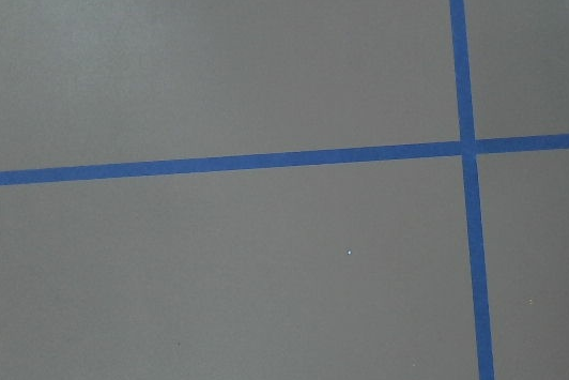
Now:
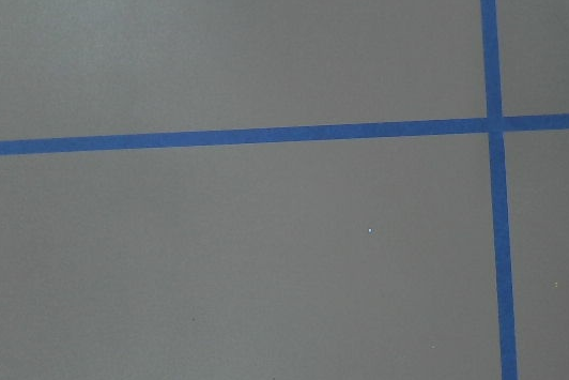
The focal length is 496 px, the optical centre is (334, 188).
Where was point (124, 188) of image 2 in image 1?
[110, 216]
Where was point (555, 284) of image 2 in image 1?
[530, 300]
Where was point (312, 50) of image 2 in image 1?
[290, 79]
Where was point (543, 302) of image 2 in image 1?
[519, 318]
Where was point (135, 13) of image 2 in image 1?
[118, 45]
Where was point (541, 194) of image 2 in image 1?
[514, 213]
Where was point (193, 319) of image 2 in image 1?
[179, 343]
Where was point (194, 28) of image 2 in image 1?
[175, 59]
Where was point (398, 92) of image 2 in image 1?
[374, 118]
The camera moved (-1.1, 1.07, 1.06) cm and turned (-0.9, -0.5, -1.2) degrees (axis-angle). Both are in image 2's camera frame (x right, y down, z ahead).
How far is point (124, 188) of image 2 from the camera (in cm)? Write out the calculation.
In image 1: (110, 216)
Lens distortion: small
Without the rotation = (110, 216) rotated by (0.9, 0.5, 1.2) degrees = (115, 203)
Parallax in y = 203 - 188 = 15 px
Pixels from centre = 203 - 188 = 15 px
Depth = (focal length * move down - pixels from centre * move ahead) / parallax = (496 * 1.07 - 15 * 1.06) / 15 = (530.72 - 15.9) / 15 = 514.82 / 15 = 34.3 cm
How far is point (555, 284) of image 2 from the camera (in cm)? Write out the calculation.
In image 1: (530, 300)
Lens distortion: small
Without the rotation = (530, 300) rotated by (0.9, 0.5, 1.2) degrees = (532, 296)
Parallax in x = 532 - 555 = -23 px
Pixels from centre = 532 - 334 = 198 px
Depth = (focal length * move right - pixels from centre * move ahead) / parallax = (496 * (-1.1) - 198 * 1.06) / (-23) = (-545.6 - 209.88) / (-23) = -755.48 / (-23) = 32.8 cm
